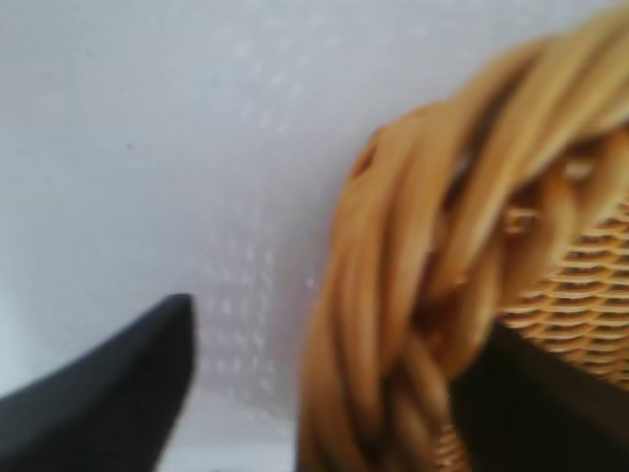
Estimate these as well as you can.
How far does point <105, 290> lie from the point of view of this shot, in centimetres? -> I'd say 14.0 centimetres.
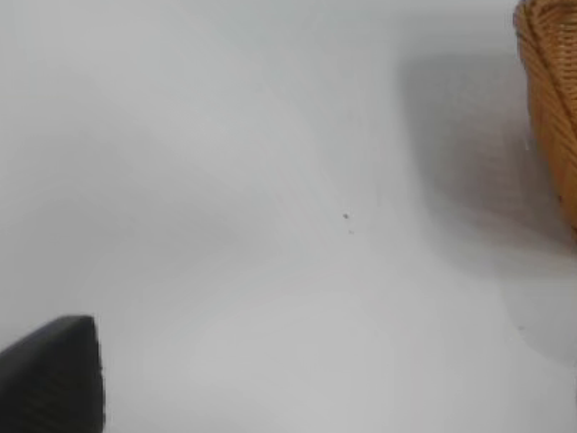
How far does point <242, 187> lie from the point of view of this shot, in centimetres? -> I'd say 48.5 centimetres.
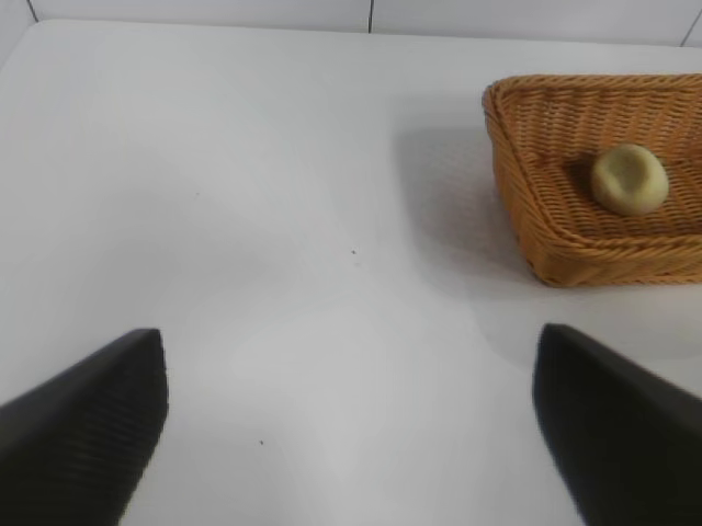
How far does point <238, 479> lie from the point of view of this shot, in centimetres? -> I'd say 35.3 centimetres.
